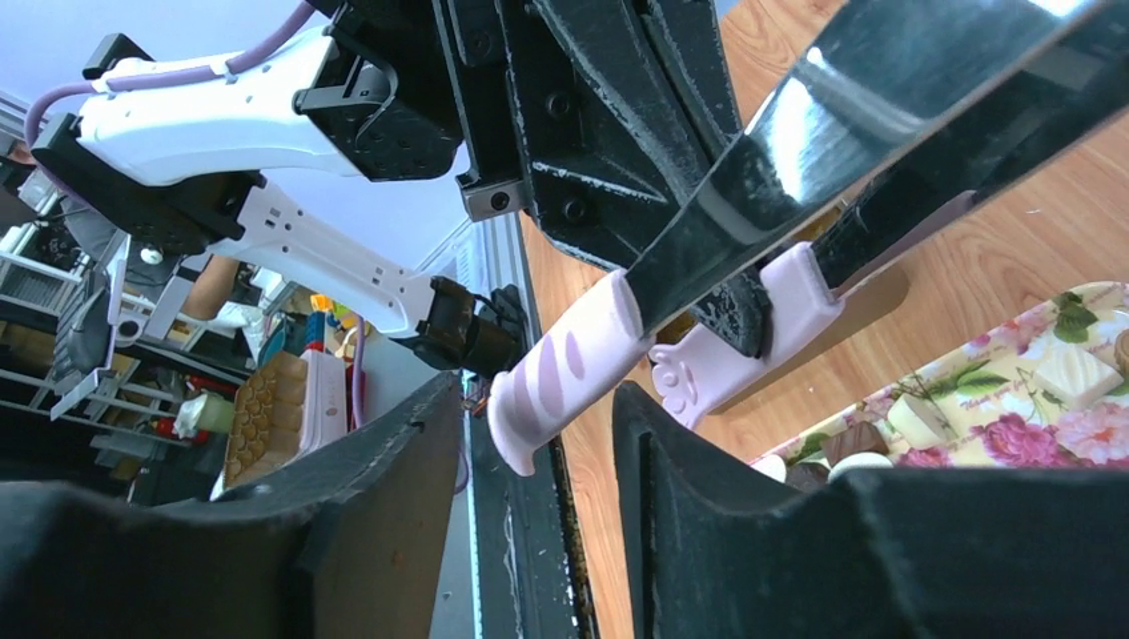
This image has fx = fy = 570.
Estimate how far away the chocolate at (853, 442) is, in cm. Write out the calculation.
Actual size ≈ 3.6 cm
Opposite edges: (822, 449), (881, 436)
Apparent size = √((881 - 822)² + (449 - 436)²) = 60 px
Depth = focal length · actual size / apparent size = 570 · 3.6 / 60 = 34.2 cm
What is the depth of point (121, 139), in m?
0.329
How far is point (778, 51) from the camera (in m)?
0.569
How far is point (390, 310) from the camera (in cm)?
55.1
